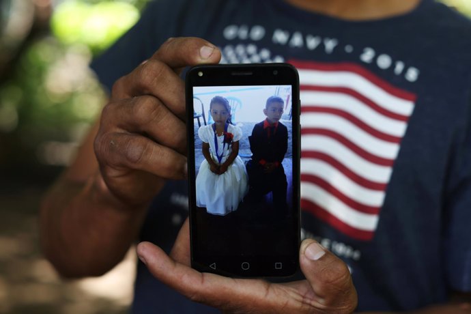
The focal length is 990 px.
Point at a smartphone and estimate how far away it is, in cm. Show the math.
Pixel: (243, 168)
Opposite edges: (241, 65), (247, 276)
Size in the image = √((247 - 241)² + (276 - 65)²) = 211 px
Actual size ≈ 14.0 cm
Distance = focal length · actual size / size in the image = 990 · 14.0 / 211 = 65.7 cm
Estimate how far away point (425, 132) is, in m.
0.75
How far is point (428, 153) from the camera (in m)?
0.75
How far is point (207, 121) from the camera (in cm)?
65.1
